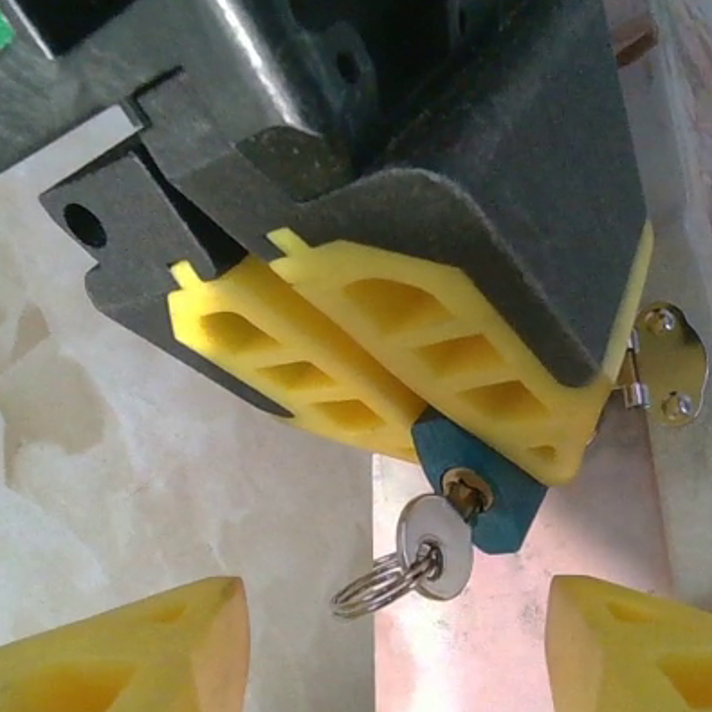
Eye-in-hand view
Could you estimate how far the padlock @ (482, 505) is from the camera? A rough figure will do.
About 4 inches.

